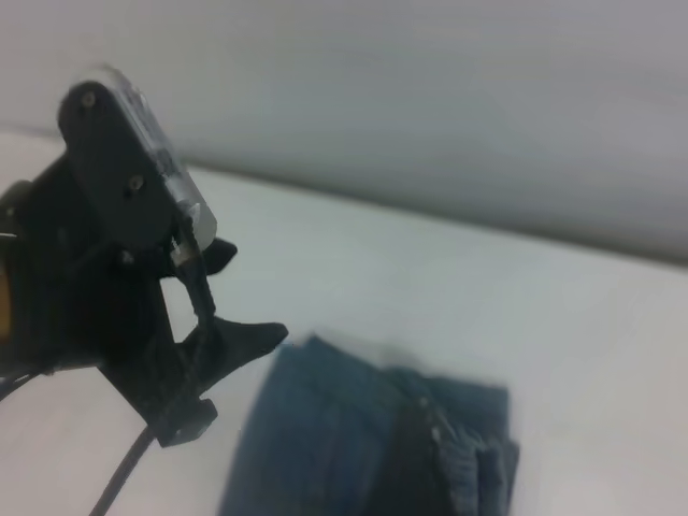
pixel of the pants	column 323, row 442
